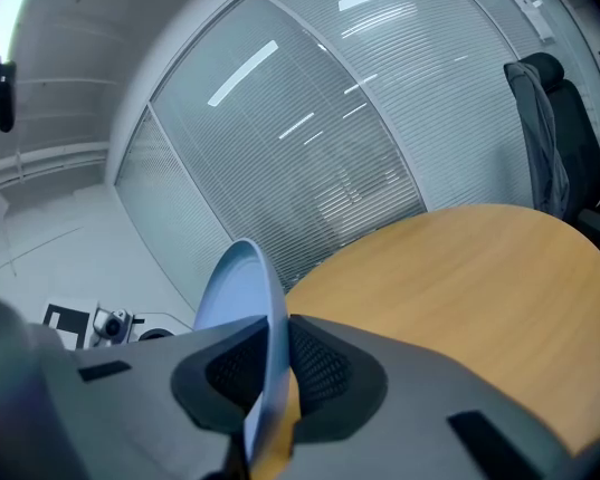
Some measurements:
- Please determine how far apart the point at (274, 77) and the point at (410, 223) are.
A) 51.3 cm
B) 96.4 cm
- B) 96.4 cm
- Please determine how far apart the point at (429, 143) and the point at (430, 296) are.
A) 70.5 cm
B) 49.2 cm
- A) 70.5 cm
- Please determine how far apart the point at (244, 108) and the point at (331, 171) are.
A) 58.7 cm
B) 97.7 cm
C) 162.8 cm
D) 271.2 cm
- A) 58.7 cm
